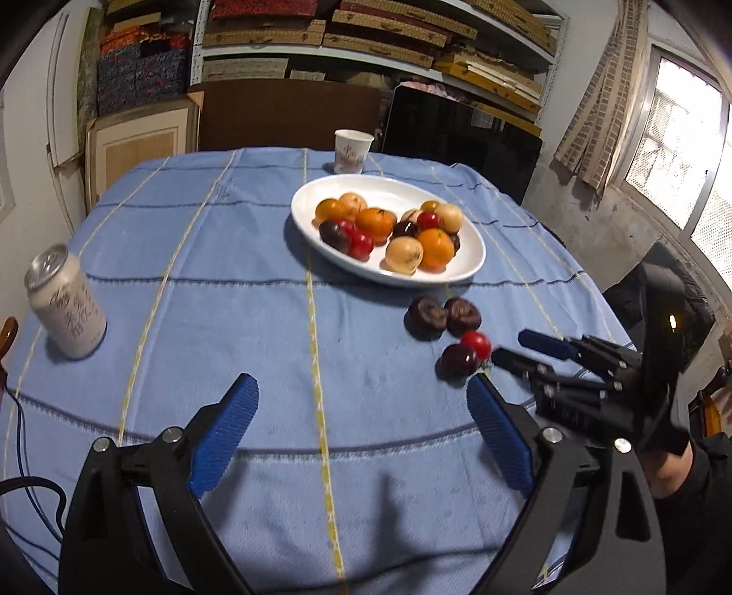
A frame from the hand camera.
I'm trying to figure out if the point at (139, 315) or the point at (540, 246) is closer to the camera. Which? The point at (139, 315) is nearer the lens.
Pick the nearer of the point at (264, 138) and the point at (590, 375). That would be the point at (590, 375).
The point at (372, 109) is it farther from camera than the point at (286, 212)? Yes or no? yes
